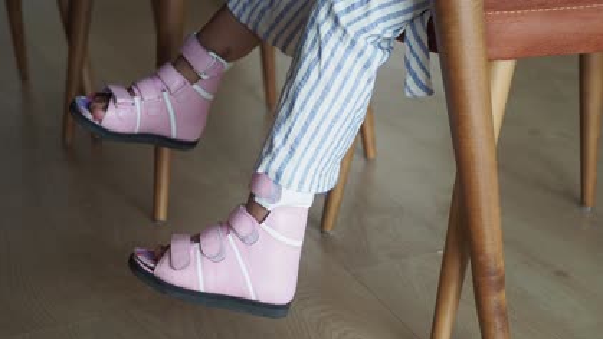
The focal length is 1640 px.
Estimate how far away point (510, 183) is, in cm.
259.7
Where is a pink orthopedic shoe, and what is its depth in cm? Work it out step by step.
Pixel: (233, 260)
Opposite edges: (143, 280), (301, 243)
Span in pixels = √((301 − 143)² + (280 − 243)²) = 162 px
Real span ≈ 20.0 cm
Depth = focal length × real span ÷ span in pixels = 1640 × 20.0 ÷ 162 = 202.5 cm
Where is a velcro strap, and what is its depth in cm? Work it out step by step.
Pixel: (199, 56)
Opposite edges: (184, 40), (215, 73)
Span in pixels = √((215 − 184)² + (73 − 40)²) = 45 px
Real span ≈ 6.1 cm
Depth = focal length × real span ÷ span in pixels = 1640 × 6.1 ÷ 45 = 222.3 cm
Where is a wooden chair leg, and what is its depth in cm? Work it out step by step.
Pixel: (337, 193)
Opposite edges: (324, 231), (354, 141)
Span in pixels = √((354 − 324)² + (231 − 141)²) = 95 px
Real span ≈ 14.1 cm
Depth = focal length × real span ÷ span in pixels = 1640 × 14.1 ÷ 95 = 243.4 cm
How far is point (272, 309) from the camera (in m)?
2.03
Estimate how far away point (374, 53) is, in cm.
192.8
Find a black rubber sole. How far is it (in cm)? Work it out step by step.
Pixel: (209, 296)
Opposite edges: (128, 266), (287, 315)
Span in pixels = √((287 − 128)² + (315 − 266)²) = 166 px
Real span ≈ 20.5 cm
Depth = focal length × real span ÷ span in pixels = 1640 × 20.5 ÷ 166 = 202.5 cm
